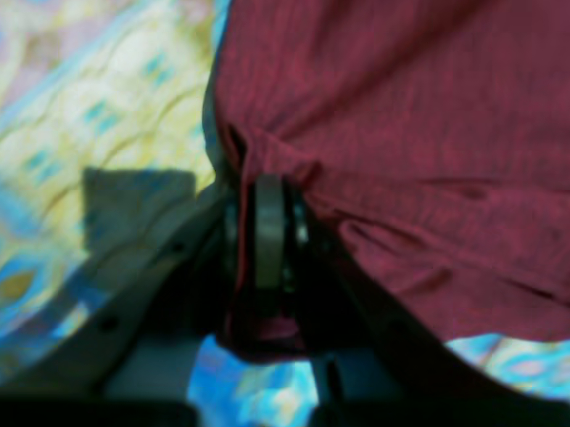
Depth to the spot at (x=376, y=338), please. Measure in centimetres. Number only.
6.1
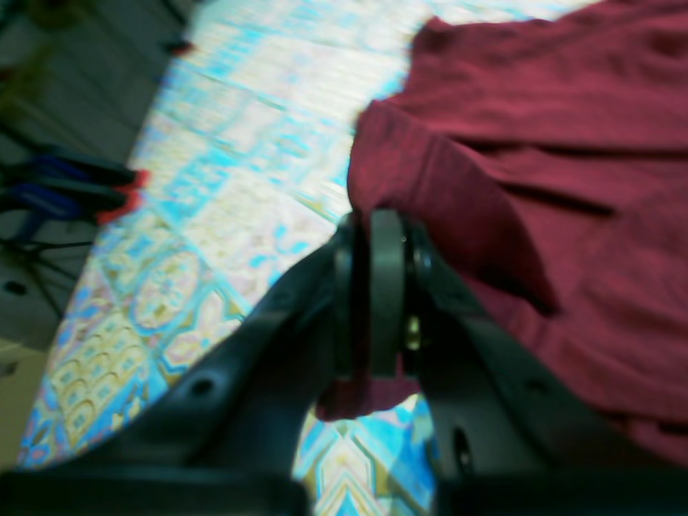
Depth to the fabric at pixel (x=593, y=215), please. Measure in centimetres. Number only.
21.0
